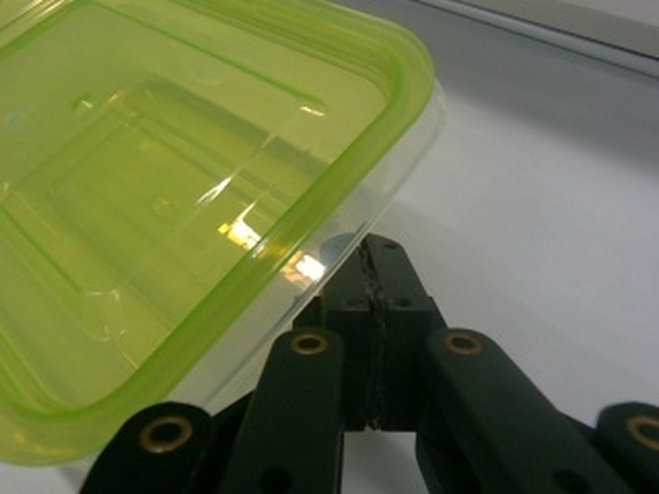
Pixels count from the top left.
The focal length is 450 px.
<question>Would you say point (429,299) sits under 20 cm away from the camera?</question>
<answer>Yes</answer>
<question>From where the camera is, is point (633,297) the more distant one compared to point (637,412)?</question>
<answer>Yes</answer>
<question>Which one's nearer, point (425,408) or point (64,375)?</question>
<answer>point (425,408)</answer>
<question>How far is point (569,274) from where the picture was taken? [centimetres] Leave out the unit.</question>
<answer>11.9</answer>
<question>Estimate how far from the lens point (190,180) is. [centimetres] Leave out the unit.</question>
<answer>15.6</answer>
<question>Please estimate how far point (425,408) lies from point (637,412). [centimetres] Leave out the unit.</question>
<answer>2.9</answer>
